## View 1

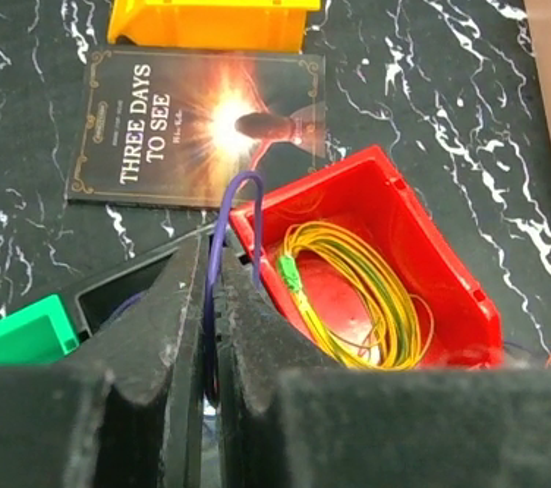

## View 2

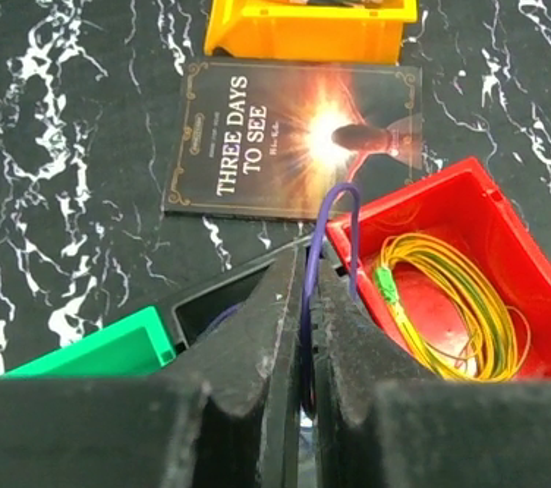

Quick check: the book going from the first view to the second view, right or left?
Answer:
right
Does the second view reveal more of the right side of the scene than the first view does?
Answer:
no
